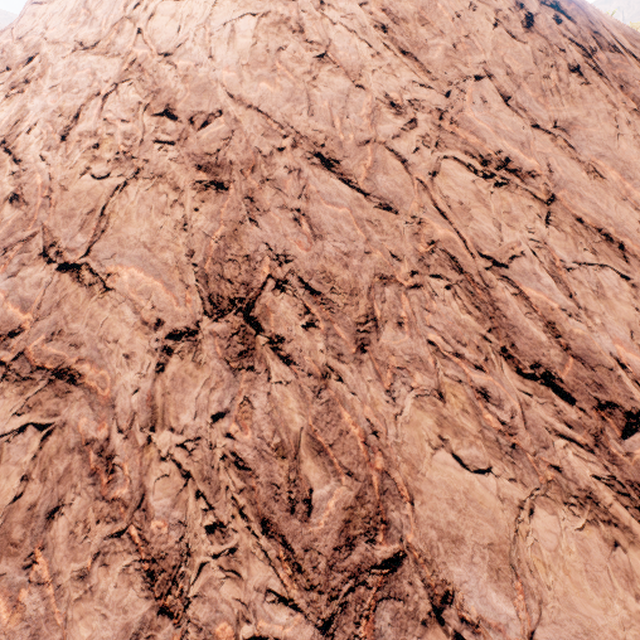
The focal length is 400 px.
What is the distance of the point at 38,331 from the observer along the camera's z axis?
296cm

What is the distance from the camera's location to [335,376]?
2.59 m

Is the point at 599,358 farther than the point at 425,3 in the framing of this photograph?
No

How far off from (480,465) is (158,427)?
6.35ft

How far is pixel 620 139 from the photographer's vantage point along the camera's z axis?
373 centimetres

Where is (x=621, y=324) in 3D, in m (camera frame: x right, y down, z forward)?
(2.15, 0.03, 2.85)

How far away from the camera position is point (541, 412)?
8.18 feet

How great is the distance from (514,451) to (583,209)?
2203 mm

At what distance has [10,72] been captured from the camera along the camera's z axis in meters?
5.17

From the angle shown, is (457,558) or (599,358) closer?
(457,558)

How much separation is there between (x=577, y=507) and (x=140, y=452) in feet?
8.22

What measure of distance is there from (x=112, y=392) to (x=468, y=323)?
240 cm

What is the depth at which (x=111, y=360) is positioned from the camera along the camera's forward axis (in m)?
2.78

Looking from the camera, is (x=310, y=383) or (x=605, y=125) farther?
(x=605, y=125)

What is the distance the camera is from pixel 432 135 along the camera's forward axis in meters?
3.45

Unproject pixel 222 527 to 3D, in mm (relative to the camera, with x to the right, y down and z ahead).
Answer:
(-523, 1106, 2228)

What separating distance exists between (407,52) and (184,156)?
239 cm

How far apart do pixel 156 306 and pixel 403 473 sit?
2004 millimetres

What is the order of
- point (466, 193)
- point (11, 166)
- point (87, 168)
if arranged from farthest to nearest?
1. point (11, 166)
2. point (87, 168)
3. point (466, 193)

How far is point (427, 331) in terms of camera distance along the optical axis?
270 centimetres

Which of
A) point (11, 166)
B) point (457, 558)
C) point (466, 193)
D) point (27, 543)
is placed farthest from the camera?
point (11, 166)

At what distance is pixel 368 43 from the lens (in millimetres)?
3887

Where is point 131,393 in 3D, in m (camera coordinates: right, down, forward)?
(-1.22, 0.47, 2.65)
